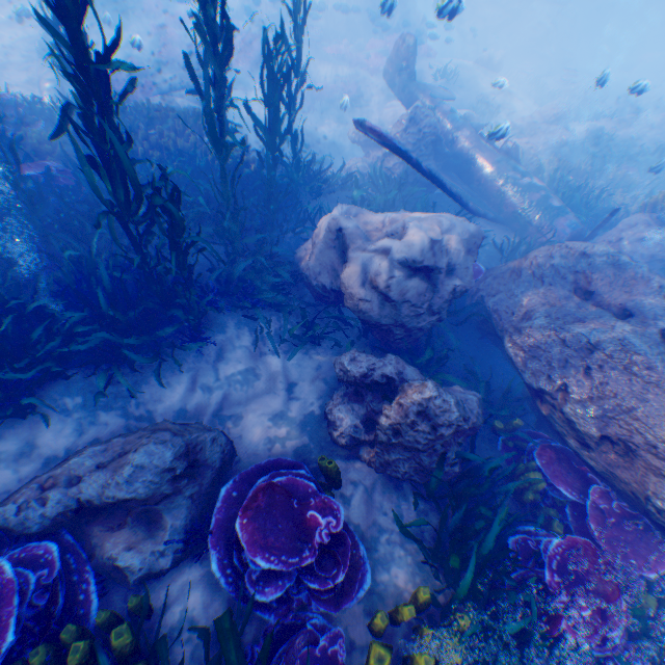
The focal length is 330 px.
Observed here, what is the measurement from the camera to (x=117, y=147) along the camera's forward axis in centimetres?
362

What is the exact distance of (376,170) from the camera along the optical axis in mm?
10758

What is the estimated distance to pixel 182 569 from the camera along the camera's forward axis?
378 centimetres

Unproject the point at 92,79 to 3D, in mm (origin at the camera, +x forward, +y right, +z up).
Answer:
(3314, -2387, 2522)

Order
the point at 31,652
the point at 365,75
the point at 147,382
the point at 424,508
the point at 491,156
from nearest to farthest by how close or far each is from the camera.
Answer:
the point at 31,652
the point at 424,508
the point at 147,382
the point at 491,156
the point at 365,75

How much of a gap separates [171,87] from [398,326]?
53.9 ft

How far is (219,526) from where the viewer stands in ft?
12.7

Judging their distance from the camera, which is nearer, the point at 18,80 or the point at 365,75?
the point at 18,80

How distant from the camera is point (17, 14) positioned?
40.3 feet

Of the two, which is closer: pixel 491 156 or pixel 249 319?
pixel 249 319

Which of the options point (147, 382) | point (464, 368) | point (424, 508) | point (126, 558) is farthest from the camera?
point (464, 368)

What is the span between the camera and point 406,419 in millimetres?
4004

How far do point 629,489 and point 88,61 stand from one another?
752cm

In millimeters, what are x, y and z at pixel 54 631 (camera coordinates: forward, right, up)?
(3143, -2627, -2823)

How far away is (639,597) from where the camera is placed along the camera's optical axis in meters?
3.98

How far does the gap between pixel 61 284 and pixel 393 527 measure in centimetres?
636

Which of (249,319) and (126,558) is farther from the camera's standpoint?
(249,319)

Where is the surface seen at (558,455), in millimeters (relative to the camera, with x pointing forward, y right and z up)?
(5043, 3428, -1867)

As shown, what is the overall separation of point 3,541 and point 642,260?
13.8 meters

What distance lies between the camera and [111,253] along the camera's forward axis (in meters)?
5.75

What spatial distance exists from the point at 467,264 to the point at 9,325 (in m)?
6.83

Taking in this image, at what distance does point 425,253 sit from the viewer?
5355 mm

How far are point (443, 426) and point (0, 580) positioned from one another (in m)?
4.41
